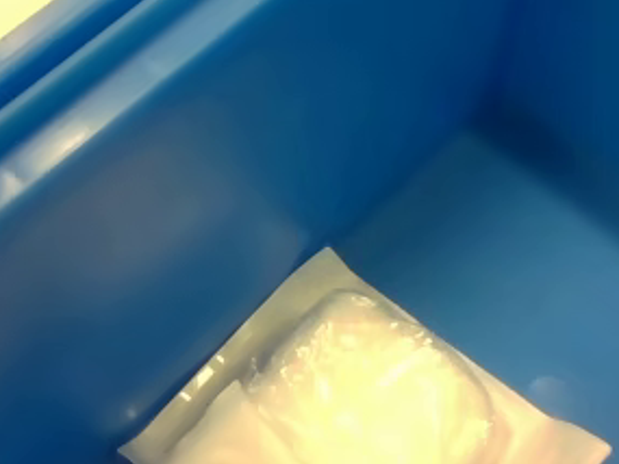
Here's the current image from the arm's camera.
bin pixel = [316, 81]
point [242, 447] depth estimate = 26.8 centimetres.
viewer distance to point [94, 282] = 23.5 centimetres.
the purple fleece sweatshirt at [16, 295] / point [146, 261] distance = No purple fleece sweatshirt visible.
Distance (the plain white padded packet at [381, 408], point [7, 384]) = 7.8 centimetres.
